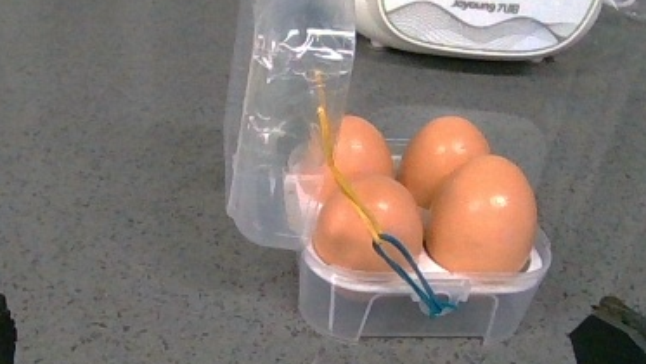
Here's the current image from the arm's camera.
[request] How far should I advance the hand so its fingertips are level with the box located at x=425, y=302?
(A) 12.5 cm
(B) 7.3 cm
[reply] A
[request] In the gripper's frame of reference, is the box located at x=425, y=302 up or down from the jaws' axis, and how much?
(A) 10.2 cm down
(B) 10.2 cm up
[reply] A
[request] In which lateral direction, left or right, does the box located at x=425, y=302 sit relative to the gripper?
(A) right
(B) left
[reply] A
